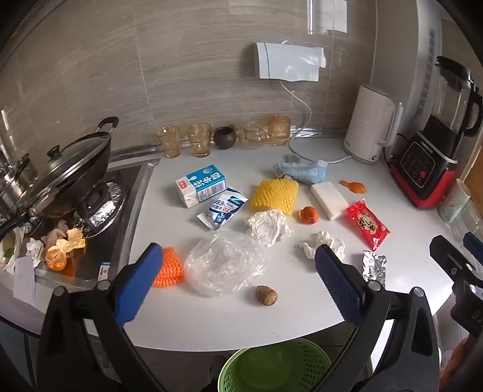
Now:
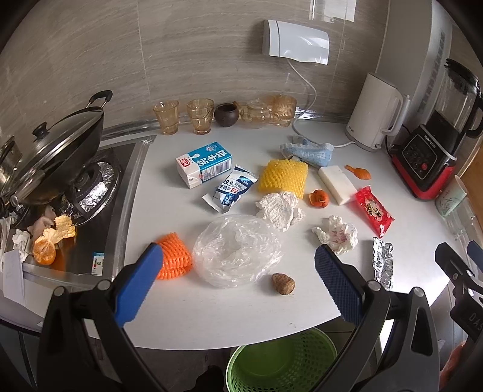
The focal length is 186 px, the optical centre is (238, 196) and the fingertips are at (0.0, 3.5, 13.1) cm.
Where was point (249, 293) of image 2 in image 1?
[234, 303]
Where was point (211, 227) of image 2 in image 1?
[202, 242]
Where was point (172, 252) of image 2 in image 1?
[167, 263]
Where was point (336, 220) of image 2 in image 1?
[323, 235]
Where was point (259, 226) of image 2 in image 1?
[245, 241]
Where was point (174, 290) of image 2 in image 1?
[168, 296]
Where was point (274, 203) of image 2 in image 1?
[261, 221]
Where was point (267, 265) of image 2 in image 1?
[249, 277]
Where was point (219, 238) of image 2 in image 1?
[209, 253]
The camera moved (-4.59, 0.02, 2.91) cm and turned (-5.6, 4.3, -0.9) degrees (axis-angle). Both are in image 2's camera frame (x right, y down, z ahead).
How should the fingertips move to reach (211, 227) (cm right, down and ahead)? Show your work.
In image 1: (202, 242)
Lens distortion: too large to triangulate
Depth ~ 29.6 cm
Right of the camera = (x - centre x) * depth / focal length = (211 - 238) * 29.6 / 186 = -4.3 cm
Down from the camera = (y - centre y) * depth / focal length = (227 - 196) * 29.6 / 186 = 4.9 cm
Offset = (right, down, depth) - fingertips = (-4.3, 4.9, 29.6) - (0.0, 3.5, 13.1) = (-4.3, 1.4, 16.5) cm
Would closing now pinch that exact spot? no
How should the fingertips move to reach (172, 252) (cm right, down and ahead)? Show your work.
In image 1: (167, 263)
Lens distortion: too large to triangulate
Depth ~ 25.4 cm
Right of the camera ~ -9.6 cm
Down from the camera ~ 8.3 cm
Offset = (right, down, depth) - fingertips = (-9.6, 8.3, 25.4) - (0.0, 3.5, 13.1) = (-9.6, 4.8, 12.3) cm
Would closing now pinch that exact spot? no
